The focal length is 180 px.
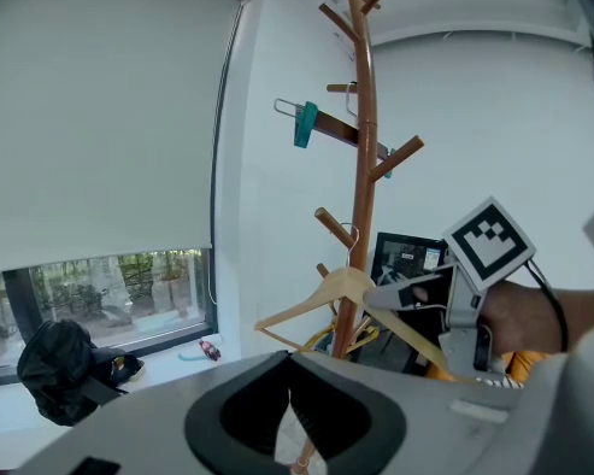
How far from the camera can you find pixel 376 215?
54.30 inches

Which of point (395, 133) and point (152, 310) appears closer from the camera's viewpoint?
point (152, 310)

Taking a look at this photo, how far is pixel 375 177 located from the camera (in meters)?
0.273

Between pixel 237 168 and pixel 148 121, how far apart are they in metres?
0.437

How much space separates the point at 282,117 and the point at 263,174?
1.029ft

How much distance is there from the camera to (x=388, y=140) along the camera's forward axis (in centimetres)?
129.1

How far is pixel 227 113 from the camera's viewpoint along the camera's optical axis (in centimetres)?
75.5

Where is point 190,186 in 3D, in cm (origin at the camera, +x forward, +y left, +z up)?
(72.5, 46.2, 23.8)

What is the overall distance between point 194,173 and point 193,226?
9.43 inches

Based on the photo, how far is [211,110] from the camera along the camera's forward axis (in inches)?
29.26

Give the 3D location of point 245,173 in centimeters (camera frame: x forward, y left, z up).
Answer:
(68.1, 19.7, 25.5)

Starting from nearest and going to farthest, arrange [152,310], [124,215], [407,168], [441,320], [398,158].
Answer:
1. [441,320]
2. [398,158]
3. [124,215]
4. [152,310]
5. [407,168]

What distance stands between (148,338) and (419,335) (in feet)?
3.686

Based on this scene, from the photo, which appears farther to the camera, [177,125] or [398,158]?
[177,125]

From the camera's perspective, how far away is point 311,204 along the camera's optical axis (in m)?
1.008

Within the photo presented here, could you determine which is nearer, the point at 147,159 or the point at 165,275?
the point at 147,159

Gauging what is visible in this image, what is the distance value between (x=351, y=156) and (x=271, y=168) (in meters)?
0.811

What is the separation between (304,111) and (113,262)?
40.59 inches

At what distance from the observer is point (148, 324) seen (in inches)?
29.97

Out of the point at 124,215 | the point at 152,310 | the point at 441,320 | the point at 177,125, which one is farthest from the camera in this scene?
the point at 152,310

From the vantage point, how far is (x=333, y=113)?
3.625 feet

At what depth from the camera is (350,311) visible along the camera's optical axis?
0.303m

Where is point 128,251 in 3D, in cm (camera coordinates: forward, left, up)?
(55.0, 66.5, -3.5)
